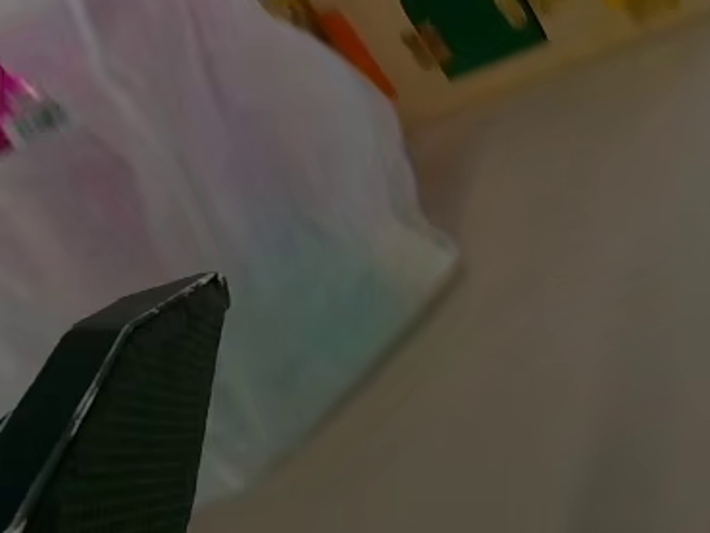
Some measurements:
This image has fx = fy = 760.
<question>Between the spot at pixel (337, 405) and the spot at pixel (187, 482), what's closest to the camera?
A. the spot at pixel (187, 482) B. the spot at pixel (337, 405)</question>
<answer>A</answer>
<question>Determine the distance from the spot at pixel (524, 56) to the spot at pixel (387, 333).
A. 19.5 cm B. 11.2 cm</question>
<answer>A</answer>
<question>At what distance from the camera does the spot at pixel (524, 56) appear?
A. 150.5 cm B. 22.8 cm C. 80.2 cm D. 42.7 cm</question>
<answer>D</answer>
